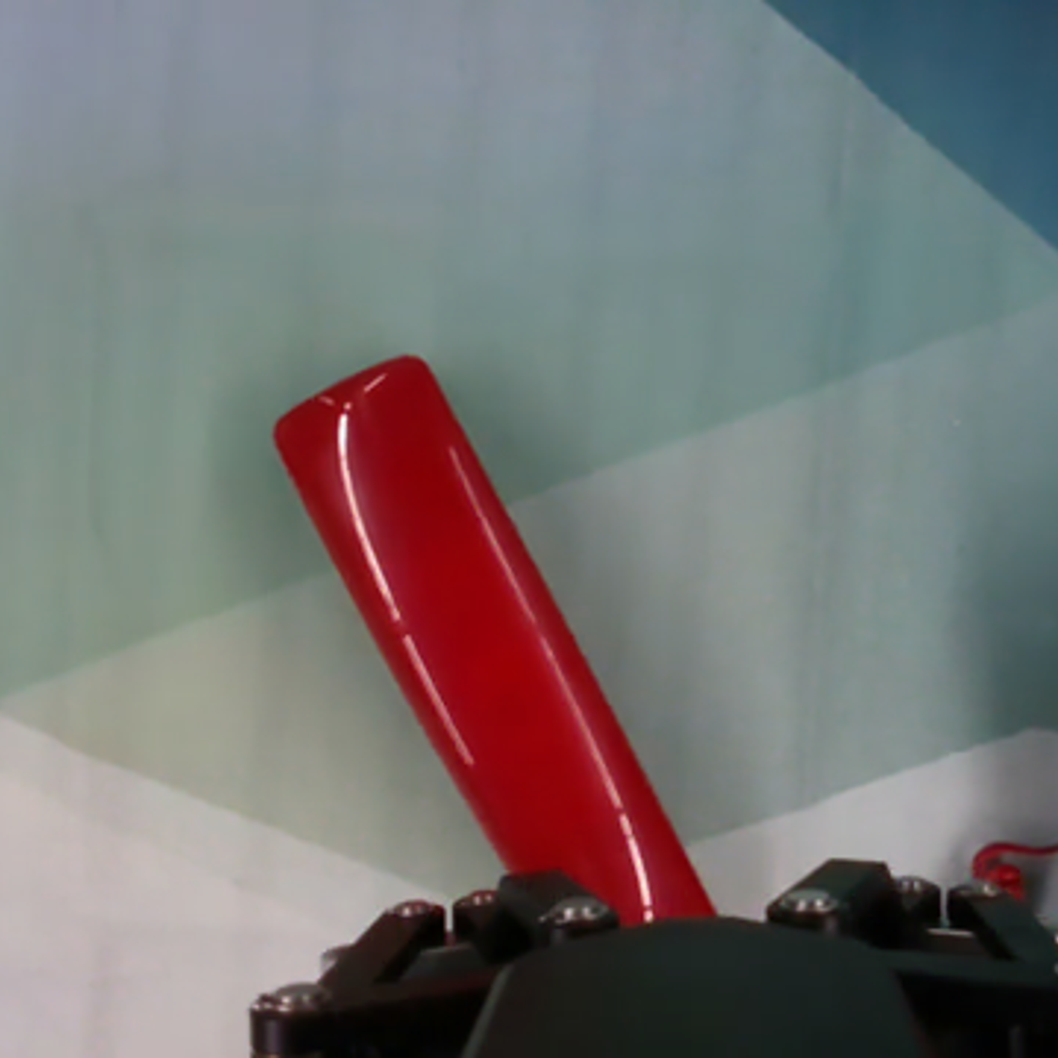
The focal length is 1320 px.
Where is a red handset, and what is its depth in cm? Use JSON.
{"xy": [401, 498], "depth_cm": 36.3}
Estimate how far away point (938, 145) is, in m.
0.396
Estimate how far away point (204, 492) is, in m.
0.385
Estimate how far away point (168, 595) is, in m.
0.387
